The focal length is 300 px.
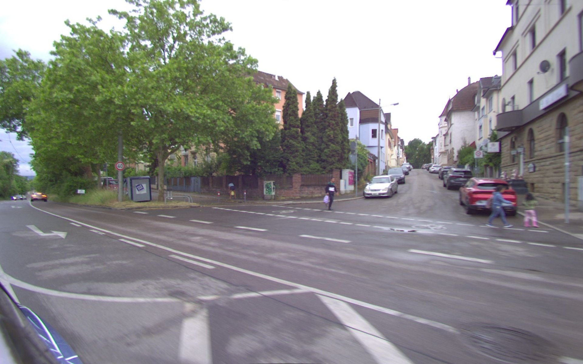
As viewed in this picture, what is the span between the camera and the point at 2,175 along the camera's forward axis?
77.5 meters

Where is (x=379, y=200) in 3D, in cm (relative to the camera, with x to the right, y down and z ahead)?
(569, 120, 1863)

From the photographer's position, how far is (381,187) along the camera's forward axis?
1973cm

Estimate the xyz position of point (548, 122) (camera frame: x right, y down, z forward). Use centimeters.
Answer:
(1412, -306, 1637)

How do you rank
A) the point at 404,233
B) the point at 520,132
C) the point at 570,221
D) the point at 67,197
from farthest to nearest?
the point at 67,197
the point at 520,132
the point at 570,221
the point at 404,233

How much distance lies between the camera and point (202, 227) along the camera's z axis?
10.4 metres

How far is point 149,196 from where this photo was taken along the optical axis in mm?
22960

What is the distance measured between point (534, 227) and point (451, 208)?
4.43 m

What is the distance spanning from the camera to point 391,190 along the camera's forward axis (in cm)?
1996

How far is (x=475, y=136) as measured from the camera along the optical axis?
189ft

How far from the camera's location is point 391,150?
71222 millimetres

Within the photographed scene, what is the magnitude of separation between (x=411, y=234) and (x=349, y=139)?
17.8m

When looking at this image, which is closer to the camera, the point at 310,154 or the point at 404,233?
the point at 404,233

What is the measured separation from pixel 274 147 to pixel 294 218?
11.0 metres

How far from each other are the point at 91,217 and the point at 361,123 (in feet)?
138

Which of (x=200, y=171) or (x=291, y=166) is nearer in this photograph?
(x=291, y=166)

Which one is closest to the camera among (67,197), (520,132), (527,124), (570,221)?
(570,221)

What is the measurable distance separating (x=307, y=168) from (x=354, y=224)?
12.0 metres

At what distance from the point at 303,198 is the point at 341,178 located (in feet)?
13.4

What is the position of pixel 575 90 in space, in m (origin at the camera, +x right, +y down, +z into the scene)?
(12.54, -3.82, 13.18)

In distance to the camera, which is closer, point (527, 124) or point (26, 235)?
point (26, 235)

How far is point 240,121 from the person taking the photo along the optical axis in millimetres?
20565

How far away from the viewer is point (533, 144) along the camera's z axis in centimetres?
1943
